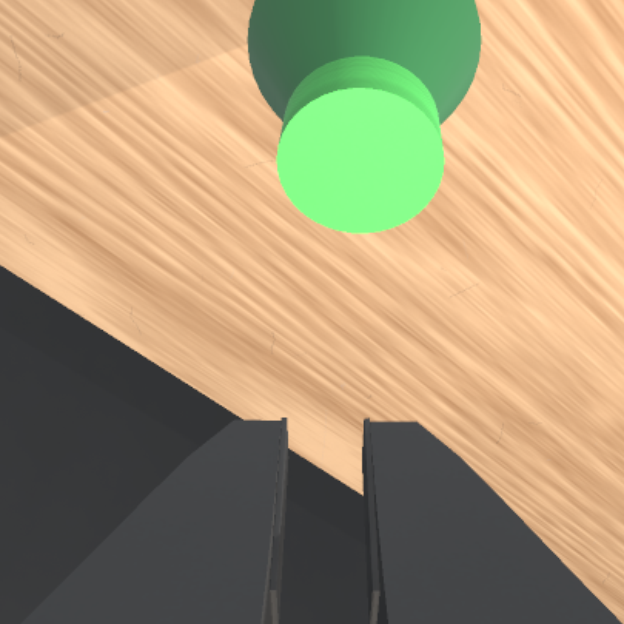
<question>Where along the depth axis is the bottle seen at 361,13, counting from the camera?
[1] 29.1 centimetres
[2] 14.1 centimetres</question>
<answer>2</answer>
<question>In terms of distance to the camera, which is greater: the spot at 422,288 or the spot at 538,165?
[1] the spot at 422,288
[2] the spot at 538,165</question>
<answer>1</answer>
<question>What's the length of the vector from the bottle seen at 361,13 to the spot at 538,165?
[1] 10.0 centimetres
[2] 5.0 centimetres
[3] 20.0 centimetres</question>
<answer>3</answer>
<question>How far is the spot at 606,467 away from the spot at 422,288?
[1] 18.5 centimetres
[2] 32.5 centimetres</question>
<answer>1</answer>
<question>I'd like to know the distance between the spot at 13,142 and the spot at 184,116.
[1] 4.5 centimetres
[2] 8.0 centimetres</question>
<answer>2</answer>
